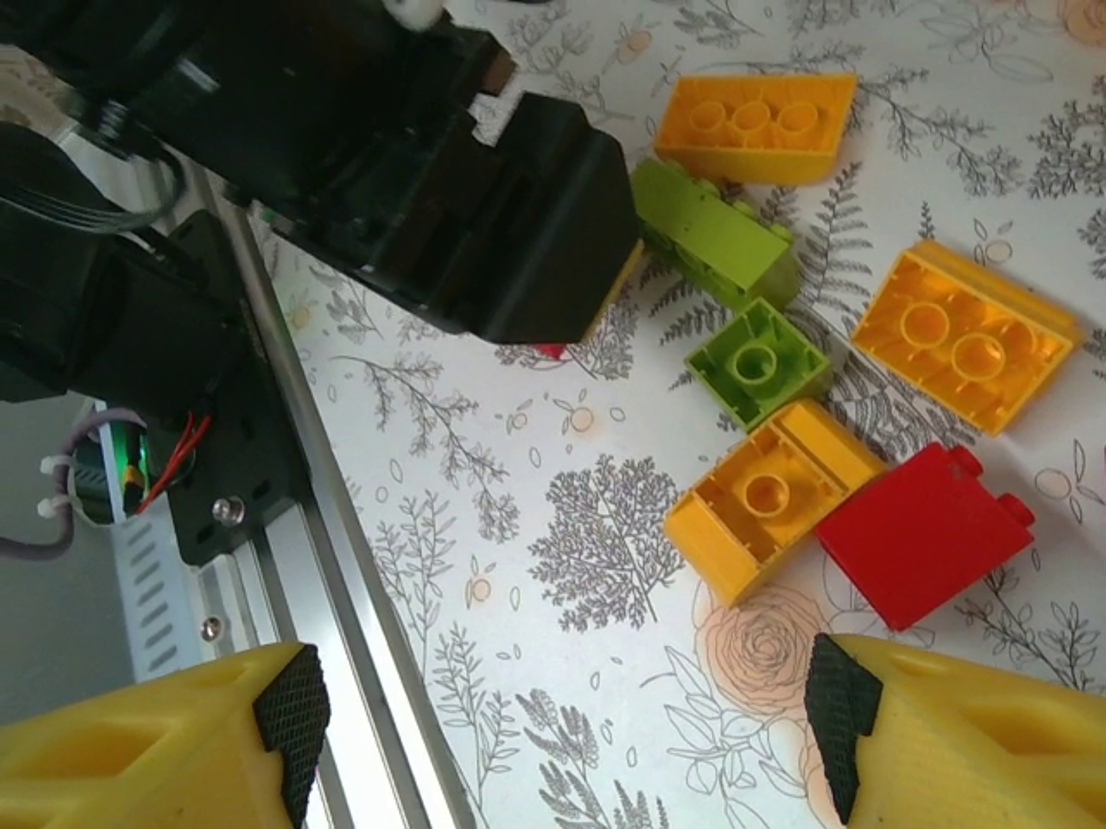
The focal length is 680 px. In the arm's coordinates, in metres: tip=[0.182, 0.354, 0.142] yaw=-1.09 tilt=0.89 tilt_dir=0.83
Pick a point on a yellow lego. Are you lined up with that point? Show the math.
Yellow lego: at (769, 498)
Going straight down, the gripper lands at: (734, 674)
Error right in the picture ≈ 0.020 m
Error up in the picture ≈ 0.047 m
Picture right, in the arm's axes = (cos(yaw), sin(yaw)) = (cos(-1.09), sin(-1.09)) = (0.462, -0.887)
Picture up, in the arm's axes = (-sin(yaw), cos(yaw)) = (0.887, 0.462)
Move = error right · picture right + error up · picture up = 0.020 · (0.462, -0.887) + 0.047 · (0.887, 0.462) = (0.051, 0.004) m
New position = tip + move = (0.182, 0.354) + (0.051, 0.004) = (0.233, 0.358) m
Length of the move = √(0.051² + 0.004²) = 0.051 m
Lined up (within 0.02 m)? 0.051 ≥ 0.02, so no
